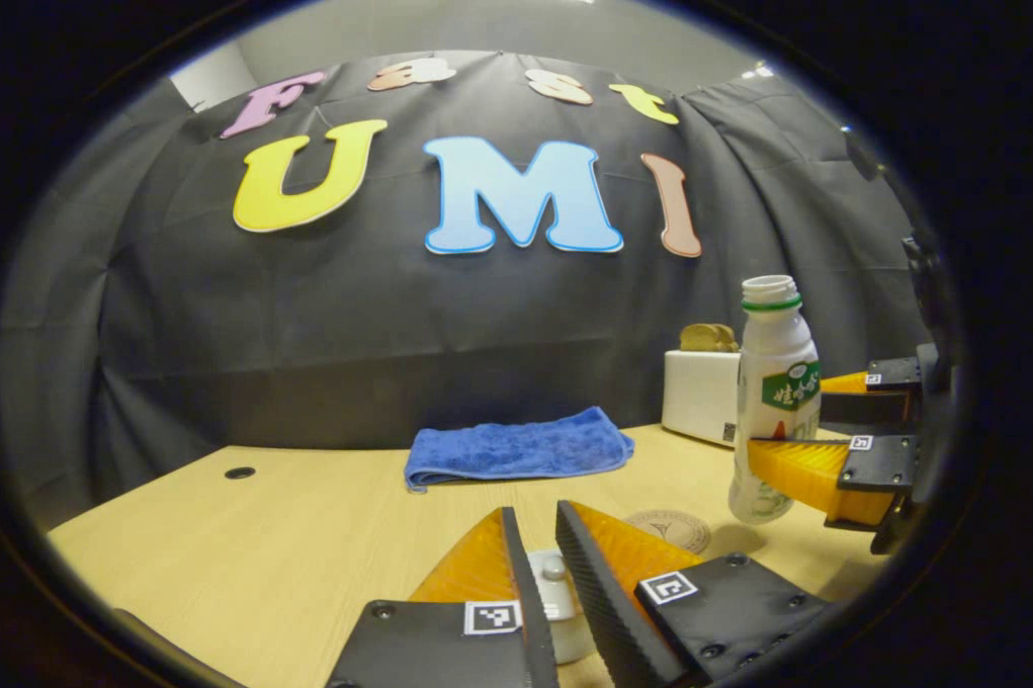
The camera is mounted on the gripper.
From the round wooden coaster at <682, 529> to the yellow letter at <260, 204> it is 0.89 meters.
